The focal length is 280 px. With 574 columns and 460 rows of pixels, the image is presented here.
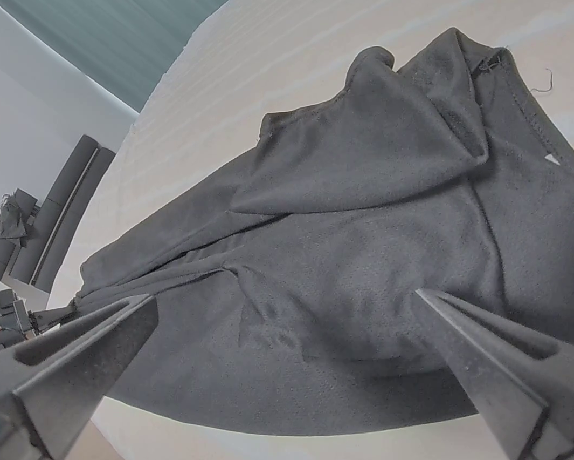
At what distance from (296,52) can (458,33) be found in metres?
0.22

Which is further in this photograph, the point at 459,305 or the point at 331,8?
the point at 331,8

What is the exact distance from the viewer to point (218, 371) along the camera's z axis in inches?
6.80

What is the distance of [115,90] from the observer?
76.27 inches

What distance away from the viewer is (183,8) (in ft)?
4.28

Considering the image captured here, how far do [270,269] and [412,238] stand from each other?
9.0 cm

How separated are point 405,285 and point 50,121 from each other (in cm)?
254.6

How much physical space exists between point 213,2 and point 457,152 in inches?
71.51

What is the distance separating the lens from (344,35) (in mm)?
251

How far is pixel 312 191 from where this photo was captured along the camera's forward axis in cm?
17.2

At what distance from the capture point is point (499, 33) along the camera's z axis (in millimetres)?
132

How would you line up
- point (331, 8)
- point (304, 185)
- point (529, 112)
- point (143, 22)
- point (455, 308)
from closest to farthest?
point (455, 308) < point (529, 112) < point (304, 185) < point (331, 8) < point (143, 22)

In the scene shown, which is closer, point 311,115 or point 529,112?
point 529,112

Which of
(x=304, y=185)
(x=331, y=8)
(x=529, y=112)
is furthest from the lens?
(x=331, y=8)

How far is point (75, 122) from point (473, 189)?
257.1 centimetres

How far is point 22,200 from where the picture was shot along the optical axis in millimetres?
1434

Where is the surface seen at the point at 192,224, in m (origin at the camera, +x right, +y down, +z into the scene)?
(-0.092, -0.003, 0.267)

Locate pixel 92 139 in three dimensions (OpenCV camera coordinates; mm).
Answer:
(-1581, -658, 1875)

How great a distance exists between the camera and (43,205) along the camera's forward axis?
5.101 feet

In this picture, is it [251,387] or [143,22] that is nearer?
[251,387]

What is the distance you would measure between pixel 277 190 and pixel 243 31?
0.53 meters

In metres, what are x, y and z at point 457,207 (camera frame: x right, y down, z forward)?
(0.079, -0.007, 0.120)

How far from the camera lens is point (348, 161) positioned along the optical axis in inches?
6.53
